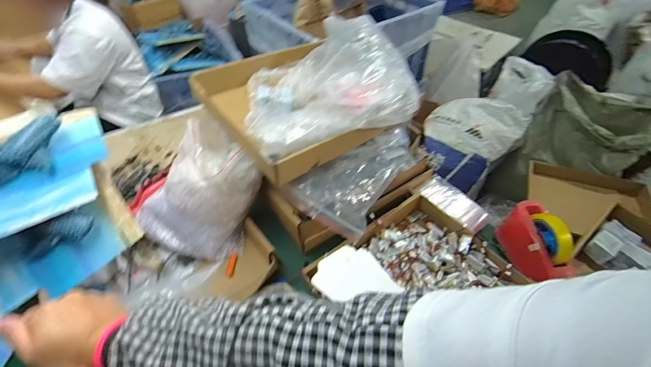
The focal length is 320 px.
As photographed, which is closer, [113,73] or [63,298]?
[63,298]

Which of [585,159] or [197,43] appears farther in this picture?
[197,43]

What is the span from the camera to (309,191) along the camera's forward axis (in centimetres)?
61.0

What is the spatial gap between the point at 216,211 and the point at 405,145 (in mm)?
425

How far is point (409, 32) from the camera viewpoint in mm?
1552

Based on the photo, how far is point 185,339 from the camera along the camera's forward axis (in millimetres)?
255

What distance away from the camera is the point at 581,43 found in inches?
67.84

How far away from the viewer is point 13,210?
57.2 centimetres

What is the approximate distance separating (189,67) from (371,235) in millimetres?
1987

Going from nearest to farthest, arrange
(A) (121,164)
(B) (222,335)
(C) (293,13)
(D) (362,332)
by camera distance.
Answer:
(D) (362,332), (B) (222,335), (A) (121,164), (C) (293,13)

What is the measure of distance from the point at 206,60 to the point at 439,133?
5.497ft

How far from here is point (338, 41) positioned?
71.2 centimetres

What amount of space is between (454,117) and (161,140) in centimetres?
118.6

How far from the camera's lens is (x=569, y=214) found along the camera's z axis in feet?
4.303

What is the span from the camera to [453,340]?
0.178 m

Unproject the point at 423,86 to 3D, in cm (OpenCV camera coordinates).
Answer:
(61.2, -60.1, 200.1)

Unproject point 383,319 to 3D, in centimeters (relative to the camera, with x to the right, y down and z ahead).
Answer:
(3.8, 8.8, 21.0)

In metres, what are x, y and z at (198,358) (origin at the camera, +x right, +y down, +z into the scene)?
(-0.097, 0.133, 0.246)

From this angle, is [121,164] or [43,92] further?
[43,92]

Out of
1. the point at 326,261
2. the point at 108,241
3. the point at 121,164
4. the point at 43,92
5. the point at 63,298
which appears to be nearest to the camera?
the point at 63,298

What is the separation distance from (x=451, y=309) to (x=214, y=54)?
2.394 m

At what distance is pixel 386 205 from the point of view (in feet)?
2.666

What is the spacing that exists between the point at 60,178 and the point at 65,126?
0.167 m
